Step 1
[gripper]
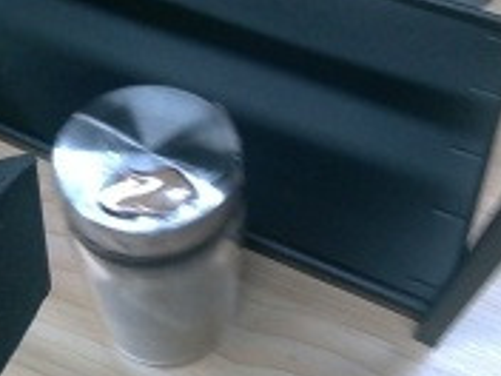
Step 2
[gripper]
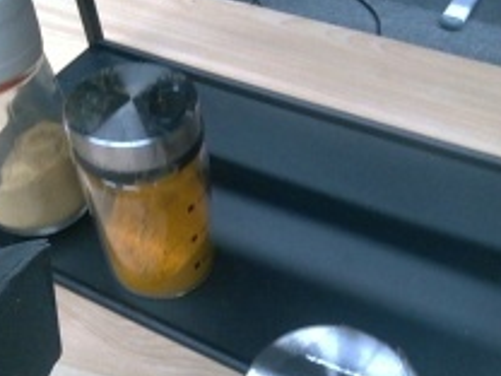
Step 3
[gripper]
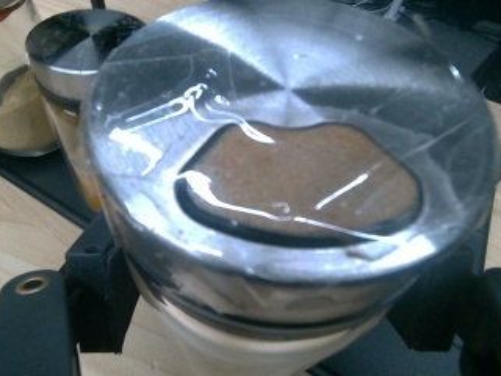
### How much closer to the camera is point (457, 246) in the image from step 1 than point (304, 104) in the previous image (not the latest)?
95 millimeters.

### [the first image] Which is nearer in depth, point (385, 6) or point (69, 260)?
Point (69, 260).

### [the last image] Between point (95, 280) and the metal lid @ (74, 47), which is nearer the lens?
Point (95, 280).

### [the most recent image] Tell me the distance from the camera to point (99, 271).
68 millimeters.

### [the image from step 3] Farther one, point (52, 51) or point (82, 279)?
Point (52, 51).

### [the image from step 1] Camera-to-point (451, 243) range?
270 millimeters.

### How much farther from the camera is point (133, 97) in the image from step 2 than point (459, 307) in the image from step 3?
127 millimeters.

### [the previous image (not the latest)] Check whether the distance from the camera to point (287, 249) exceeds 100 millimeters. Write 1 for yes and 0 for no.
1

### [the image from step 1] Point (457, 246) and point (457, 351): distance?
48 millimeters.

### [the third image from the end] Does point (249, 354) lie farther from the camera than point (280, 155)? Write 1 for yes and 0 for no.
0

